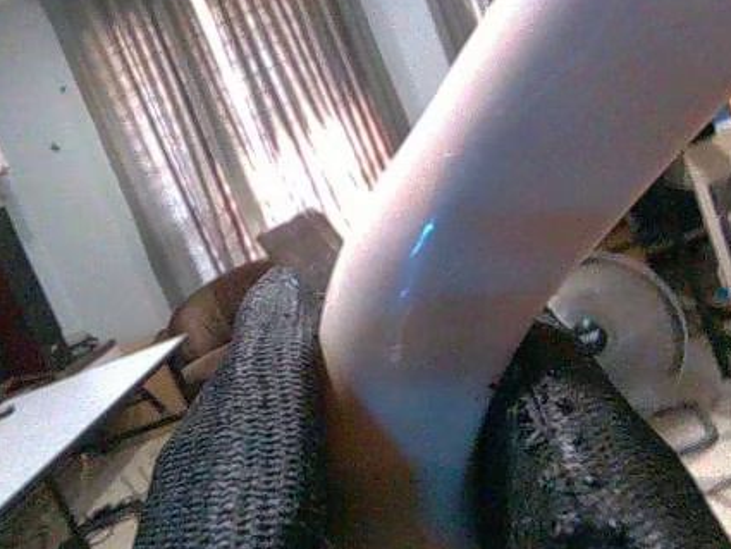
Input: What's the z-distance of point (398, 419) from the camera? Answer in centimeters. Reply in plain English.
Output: Looking through the camera, point (398, 419) is about 7.2 cm away.
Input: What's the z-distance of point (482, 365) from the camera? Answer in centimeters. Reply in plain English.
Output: Looking through the camera, point (482, 365) is about 7.0 cm away.
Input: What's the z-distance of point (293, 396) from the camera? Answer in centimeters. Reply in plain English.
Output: Looking through the camera, point (293, 396) is about 6.6 cm away.
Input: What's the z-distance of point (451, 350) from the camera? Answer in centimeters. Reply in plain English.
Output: Looking through the camera, point (451, 350) is about 6.9 cm away.
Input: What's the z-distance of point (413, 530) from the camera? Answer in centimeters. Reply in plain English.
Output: Looking through the camera, point (413, 530) is about 7.7 cm away.
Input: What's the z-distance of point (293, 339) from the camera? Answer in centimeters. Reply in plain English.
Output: Looking through the camera, point (293, 339) is about 7.4 cm away.
